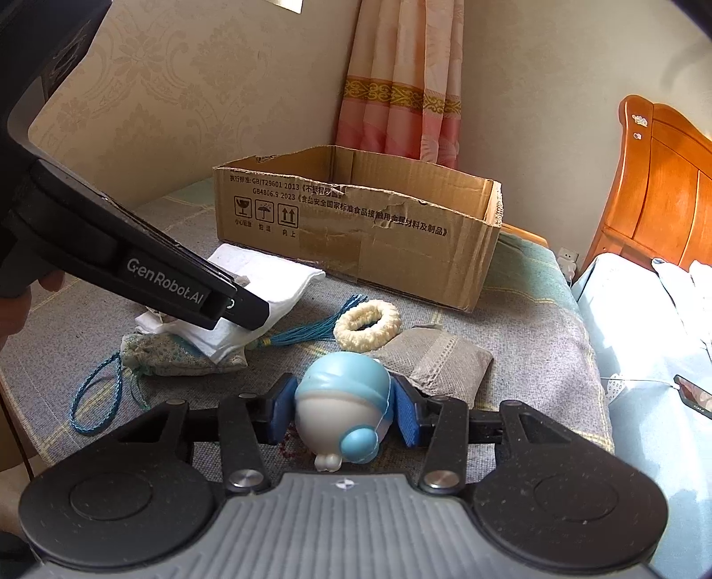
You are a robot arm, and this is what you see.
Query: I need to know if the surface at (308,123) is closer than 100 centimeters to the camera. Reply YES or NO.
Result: YES
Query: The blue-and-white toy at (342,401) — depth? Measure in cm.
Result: ~12.5 centimeters
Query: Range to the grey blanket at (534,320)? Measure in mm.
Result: ~250 millimeters
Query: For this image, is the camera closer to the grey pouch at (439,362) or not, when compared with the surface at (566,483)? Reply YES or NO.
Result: NO
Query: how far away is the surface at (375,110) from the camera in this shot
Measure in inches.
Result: ~31.0 inches
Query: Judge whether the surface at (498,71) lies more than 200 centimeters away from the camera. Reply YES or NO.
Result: NO
